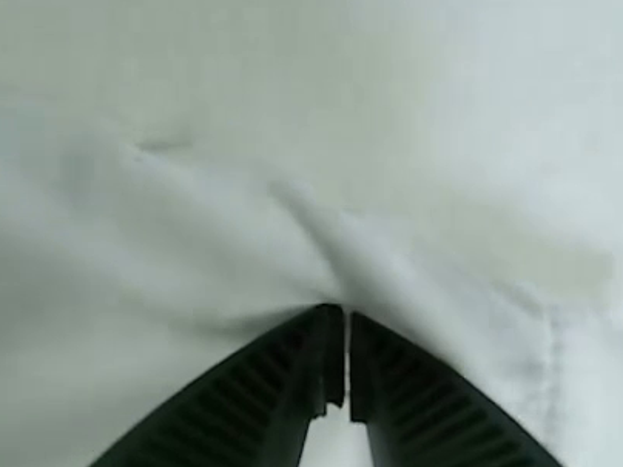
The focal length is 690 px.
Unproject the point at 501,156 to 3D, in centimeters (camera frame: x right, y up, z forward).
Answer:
(3.4, 1.4, 12.2)

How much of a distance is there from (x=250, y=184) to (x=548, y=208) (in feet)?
0.179

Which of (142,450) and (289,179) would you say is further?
(289,179)

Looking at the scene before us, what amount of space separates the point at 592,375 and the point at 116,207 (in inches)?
3.75

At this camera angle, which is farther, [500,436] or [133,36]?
[133,36]

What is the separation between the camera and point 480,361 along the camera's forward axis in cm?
13.2

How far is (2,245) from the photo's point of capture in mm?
131

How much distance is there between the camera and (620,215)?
4.87 inches

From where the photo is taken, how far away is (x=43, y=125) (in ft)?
0.411

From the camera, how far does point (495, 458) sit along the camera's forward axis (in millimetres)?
91

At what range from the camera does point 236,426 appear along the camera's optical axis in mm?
100

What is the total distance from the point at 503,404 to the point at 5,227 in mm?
98

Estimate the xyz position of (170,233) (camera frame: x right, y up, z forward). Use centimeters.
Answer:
(-2.5, 0.0, 12.9)

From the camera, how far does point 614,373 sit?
0.431 ft

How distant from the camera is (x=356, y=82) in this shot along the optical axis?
0.121 m

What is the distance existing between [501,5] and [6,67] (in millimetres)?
84

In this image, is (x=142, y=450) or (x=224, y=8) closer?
(x=142, y=450)

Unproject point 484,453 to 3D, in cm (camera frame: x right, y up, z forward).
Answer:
(2.3, -3.0, 9.2)

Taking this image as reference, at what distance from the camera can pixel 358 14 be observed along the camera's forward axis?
0.118 meters

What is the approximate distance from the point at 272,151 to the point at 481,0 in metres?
0.045
